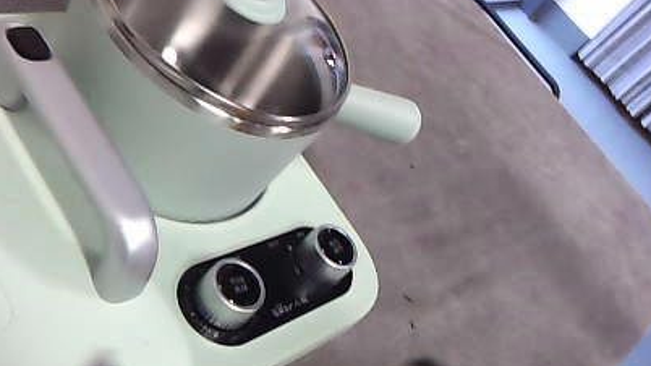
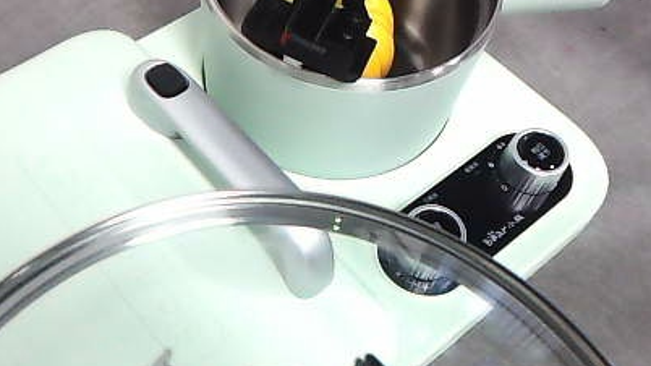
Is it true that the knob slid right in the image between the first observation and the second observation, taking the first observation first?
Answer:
yes
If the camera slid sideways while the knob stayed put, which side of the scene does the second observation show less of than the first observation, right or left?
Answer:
right
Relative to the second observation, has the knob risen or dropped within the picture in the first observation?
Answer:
dropped
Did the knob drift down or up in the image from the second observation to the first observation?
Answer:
down
